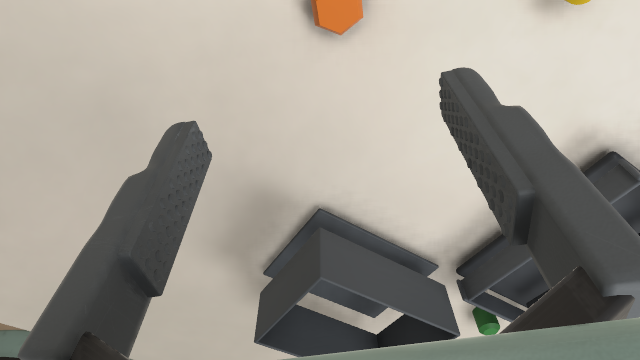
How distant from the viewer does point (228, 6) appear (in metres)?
0.258

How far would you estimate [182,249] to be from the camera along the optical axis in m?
0.400

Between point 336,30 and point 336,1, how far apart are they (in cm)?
1.7

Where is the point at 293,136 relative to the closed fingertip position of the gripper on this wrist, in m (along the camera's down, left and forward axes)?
(-0.014, 0.021, 0.186)

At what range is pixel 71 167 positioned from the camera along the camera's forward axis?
336 mm

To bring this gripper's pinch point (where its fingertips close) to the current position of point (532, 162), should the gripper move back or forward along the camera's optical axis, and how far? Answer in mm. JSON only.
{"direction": "back", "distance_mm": 53}

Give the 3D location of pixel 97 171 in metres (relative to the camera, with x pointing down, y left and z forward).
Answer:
(-0.007, 0.192, 0.339)

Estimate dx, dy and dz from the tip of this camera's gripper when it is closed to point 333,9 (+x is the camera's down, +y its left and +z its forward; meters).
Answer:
(-0.082, -0.009, 0.106)

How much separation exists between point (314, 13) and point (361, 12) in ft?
0.096

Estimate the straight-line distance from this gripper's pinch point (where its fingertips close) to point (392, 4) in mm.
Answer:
164

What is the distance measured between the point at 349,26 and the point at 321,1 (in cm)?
2.3

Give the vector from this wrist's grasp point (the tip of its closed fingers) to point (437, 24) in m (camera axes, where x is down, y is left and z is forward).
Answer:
(-0.084, -0.080, 0.133)

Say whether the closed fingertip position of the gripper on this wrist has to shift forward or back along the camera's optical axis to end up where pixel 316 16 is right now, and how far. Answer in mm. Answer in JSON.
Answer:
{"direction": "forward", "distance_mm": 111}

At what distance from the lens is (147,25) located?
26.5 centimetres

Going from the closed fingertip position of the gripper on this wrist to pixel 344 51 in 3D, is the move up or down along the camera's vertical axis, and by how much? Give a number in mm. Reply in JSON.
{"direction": "up", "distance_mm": 69}

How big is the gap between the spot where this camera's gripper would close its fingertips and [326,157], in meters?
0.199

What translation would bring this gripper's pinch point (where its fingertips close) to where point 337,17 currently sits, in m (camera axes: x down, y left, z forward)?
(-0.079, -0.011, 0.109)

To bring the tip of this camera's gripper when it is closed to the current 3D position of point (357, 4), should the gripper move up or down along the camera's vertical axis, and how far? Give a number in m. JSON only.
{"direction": "up", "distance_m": 0.085}

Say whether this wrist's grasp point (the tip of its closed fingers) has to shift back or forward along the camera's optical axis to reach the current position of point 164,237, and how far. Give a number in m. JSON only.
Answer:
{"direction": "back", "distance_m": 0.034}

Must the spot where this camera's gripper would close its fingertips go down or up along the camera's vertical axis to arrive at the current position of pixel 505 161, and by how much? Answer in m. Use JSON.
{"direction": "down", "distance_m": 0.017}
